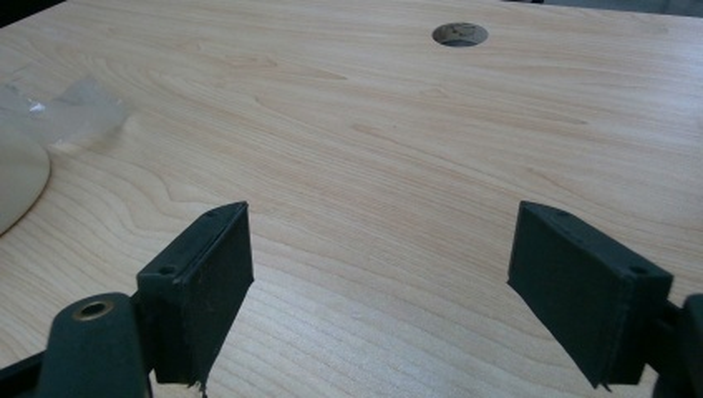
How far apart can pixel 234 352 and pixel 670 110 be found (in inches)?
11.46

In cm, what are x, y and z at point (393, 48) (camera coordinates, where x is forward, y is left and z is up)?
(31.5, -3.8, 13.1)

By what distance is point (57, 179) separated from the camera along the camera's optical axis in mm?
247

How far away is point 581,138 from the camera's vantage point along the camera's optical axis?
21.9cm

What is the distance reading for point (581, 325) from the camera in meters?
0.075

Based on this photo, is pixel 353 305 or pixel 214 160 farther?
pixel 214 160

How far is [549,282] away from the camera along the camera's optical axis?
0.275 ft

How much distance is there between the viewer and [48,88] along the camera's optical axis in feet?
1.103

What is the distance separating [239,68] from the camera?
322 mm

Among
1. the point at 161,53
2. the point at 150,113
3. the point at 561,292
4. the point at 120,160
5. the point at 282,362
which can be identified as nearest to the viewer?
the point at 561,292

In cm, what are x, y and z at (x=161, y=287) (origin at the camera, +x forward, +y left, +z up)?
(6.3, 3.3, -1.6)

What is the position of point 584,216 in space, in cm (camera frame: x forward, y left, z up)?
(18.4, -12.0, -0.9)

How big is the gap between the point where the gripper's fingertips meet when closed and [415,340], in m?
0.071

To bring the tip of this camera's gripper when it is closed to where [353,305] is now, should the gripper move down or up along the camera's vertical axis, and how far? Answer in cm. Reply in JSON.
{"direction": "down", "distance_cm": 4.3}

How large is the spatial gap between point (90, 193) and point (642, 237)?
1.049 feet

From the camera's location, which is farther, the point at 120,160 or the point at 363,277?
the point at 120,160

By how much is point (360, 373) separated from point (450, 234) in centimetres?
8.1

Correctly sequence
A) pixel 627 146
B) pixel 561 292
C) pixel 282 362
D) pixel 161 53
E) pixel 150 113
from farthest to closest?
pixel 161 53 → pixel 150 113 → pixel 627 146 → pixel 282 362 → pixel 561 292

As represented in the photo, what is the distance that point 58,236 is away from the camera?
214 mm

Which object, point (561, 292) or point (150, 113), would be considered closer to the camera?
point (561, 292)

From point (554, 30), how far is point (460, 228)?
233 millimetres

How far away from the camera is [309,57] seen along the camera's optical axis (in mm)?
322

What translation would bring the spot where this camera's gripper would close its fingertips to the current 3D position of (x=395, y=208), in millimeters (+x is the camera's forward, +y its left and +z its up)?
(89, -16, 1)

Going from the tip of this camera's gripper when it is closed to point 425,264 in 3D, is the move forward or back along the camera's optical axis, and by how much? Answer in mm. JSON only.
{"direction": "forward", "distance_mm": 64}

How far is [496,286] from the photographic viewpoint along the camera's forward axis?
6.52 inches

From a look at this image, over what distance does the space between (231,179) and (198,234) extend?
15.9 centimetres

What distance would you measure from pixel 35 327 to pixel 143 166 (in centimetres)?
11.2
